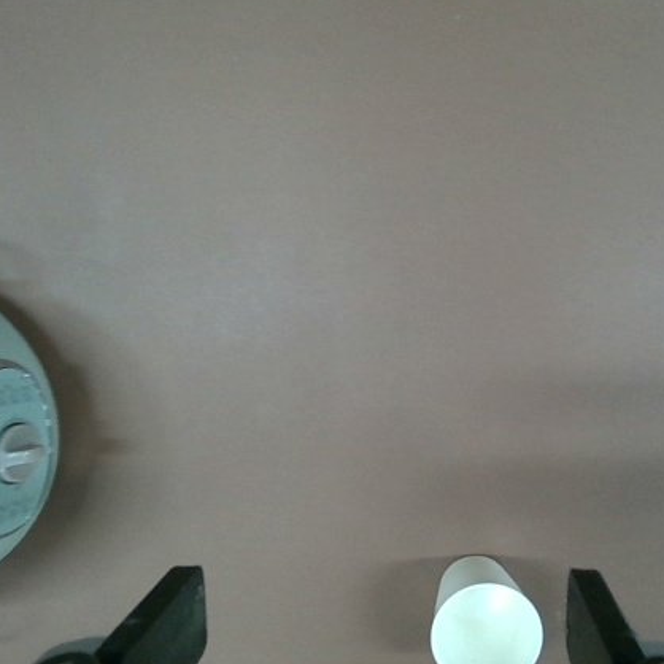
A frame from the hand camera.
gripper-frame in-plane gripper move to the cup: Right: 5.3 cm, then down: 13.4 cm.
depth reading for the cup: 41.4 cm.
